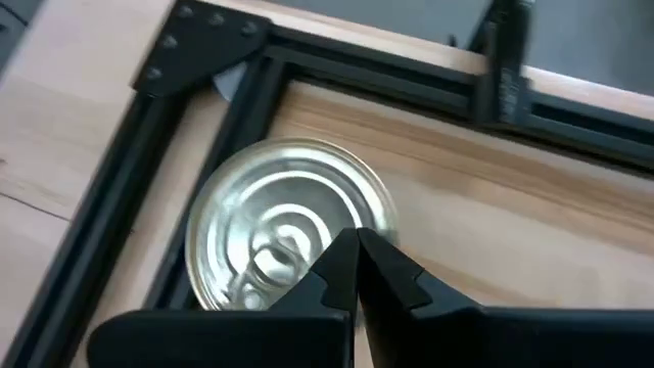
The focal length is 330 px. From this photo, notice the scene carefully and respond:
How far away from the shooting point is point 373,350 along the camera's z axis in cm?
8.4

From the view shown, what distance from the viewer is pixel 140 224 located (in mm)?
190

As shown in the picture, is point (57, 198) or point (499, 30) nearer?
point (499, 30)

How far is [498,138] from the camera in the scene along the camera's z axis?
0.180 m

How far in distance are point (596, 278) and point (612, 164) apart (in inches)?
2.36

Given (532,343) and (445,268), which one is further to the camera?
(445,268)

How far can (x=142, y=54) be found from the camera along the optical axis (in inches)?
8.62

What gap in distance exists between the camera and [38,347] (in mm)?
173

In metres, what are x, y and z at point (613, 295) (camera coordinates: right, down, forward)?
(0.137, 0.052, 0.158)

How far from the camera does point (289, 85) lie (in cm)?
19.9

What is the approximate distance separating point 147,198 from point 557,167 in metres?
0.229

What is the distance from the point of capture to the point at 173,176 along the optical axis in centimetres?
19.5

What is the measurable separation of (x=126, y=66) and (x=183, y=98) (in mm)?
54

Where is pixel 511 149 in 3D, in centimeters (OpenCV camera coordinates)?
(9.9, -2.0, 17.8)

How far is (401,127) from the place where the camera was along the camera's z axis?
187 mm

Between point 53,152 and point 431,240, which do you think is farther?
point 53,152

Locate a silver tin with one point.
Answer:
(286, 230)

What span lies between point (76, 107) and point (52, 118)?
0.056ft
